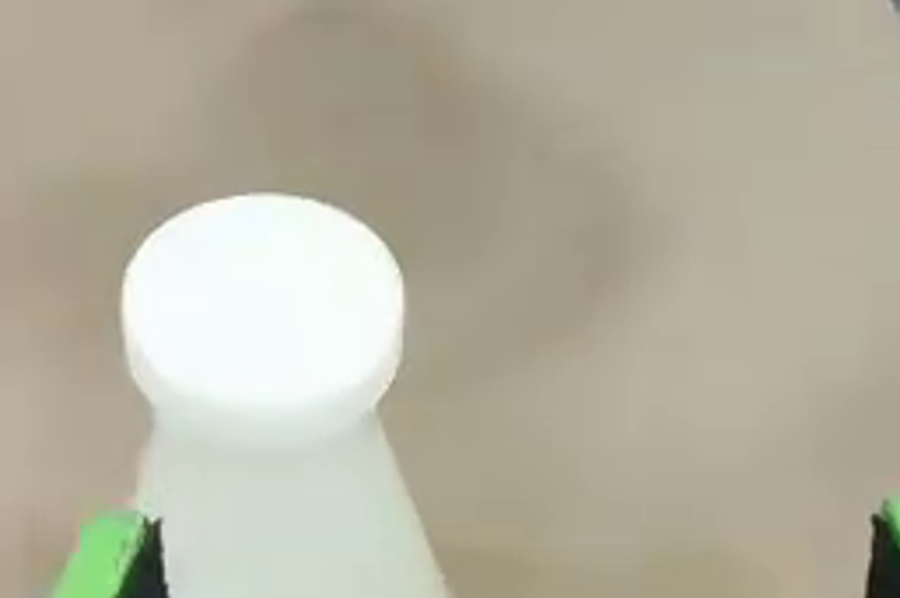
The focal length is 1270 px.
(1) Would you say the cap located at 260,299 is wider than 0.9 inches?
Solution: Yes
